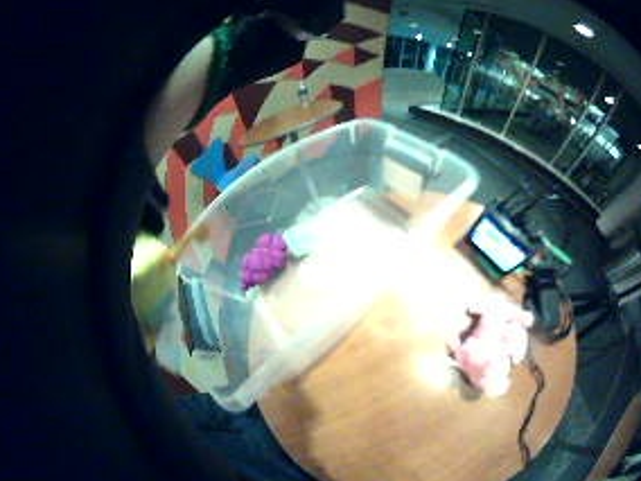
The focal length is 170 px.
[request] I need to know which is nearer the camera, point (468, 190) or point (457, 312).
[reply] Of point (468, 190) and point (457, 312), the one in front from the camera's view is point (468, 190).
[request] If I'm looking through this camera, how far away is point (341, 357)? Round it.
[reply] Point (341, 357) appears at a camera distance of 10 in.
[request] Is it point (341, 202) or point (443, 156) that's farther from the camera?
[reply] Comparing how far point (341, 202) and point (443, 156) are from the camera, the farther is point (341, 202).
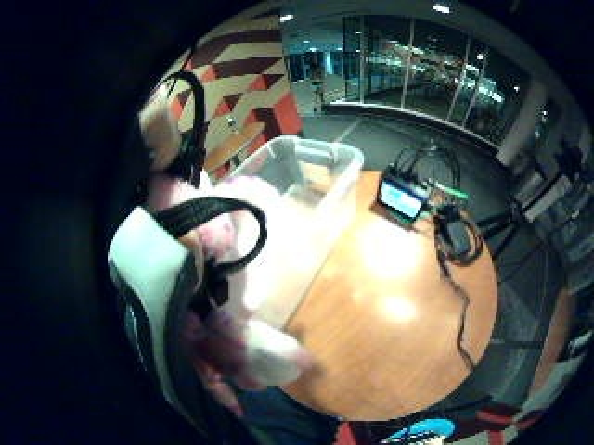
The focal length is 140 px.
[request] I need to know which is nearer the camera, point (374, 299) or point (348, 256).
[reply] Of point (374, 299) and point (348, 256), the one in front from the camera's view is point (374, 299).
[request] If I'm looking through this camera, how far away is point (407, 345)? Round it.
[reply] Point (407, 345) appears at a camera distance of 9 in.
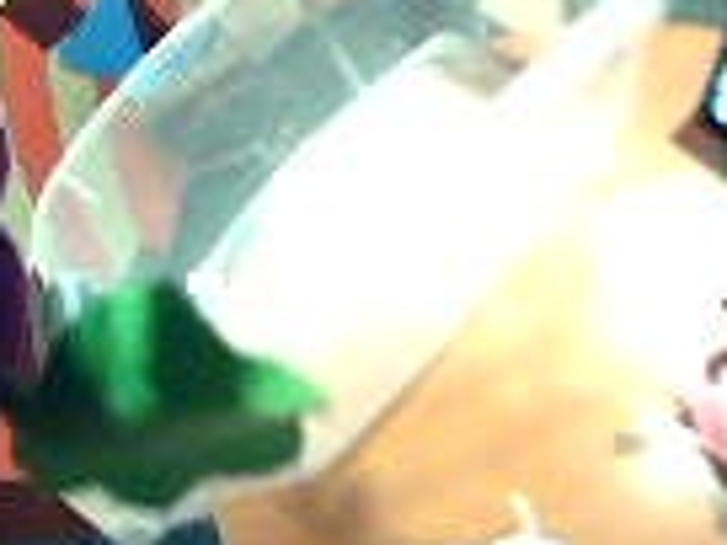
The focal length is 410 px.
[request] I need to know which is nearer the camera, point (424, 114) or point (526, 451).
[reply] Of point (424, 114) and point (526, 451), the one in front from the camera's view is point (526, 451).
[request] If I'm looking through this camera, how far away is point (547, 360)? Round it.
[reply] Point (547, 360) appears at a camera distance of 10 in.
